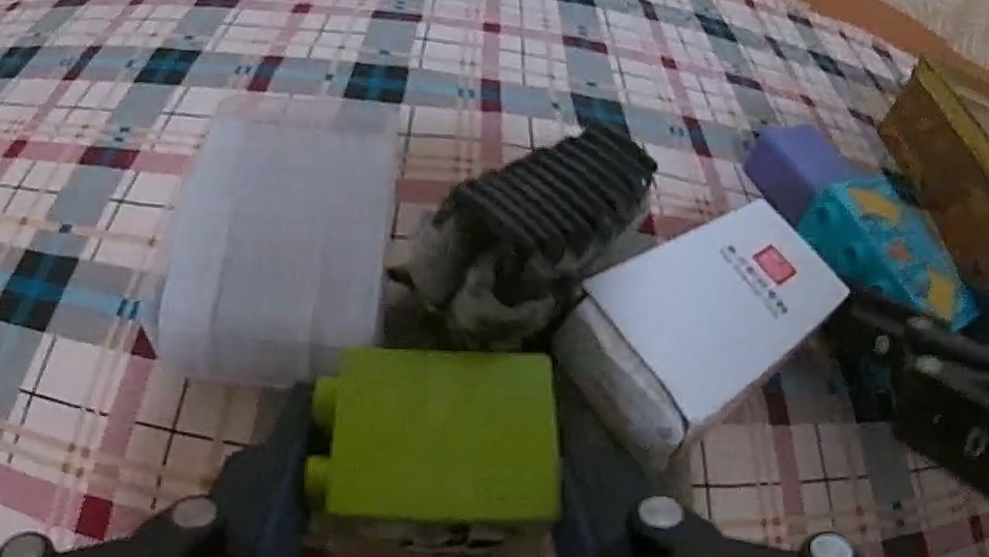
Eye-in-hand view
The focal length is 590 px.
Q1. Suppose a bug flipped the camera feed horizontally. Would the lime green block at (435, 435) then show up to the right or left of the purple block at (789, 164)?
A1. right

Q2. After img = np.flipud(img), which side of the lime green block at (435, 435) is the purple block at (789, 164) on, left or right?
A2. right

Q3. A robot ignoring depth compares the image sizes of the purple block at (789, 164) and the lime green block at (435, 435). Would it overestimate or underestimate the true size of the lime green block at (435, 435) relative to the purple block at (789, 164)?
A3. overestimate

